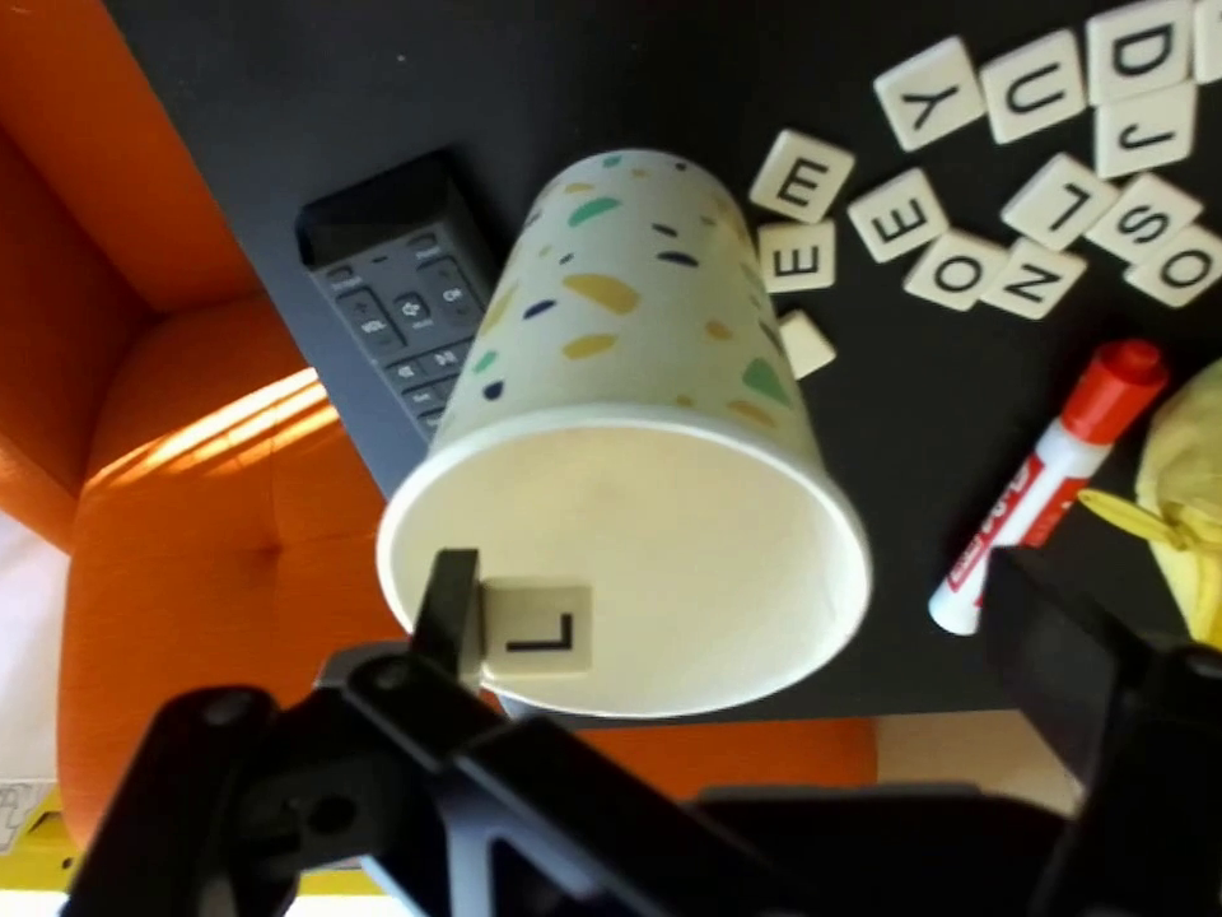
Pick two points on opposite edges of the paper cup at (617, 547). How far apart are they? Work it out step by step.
Actual span ≈ 10.0 cm
Endpoints: (508, 263), (681, 714)
Apparent span = √((681 − 508)² + (714 − 263)²) = 483 px
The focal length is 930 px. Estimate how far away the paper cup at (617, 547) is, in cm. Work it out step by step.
Depth = focal length × actual span ÷ apparent span = 930 × 10.0 ÷ 483 = 19.3 cm
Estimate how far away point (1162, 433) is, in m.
0.244
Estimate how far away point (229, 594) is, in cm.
67.6
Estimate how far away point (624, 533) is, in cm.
20.4
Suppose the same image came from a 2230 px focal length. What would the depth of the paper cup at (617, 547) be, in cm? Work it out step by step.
Depth = focal length × actual span ÷ apparent span = 2230 × 10.0 ÷ 483 = 46.2 cm
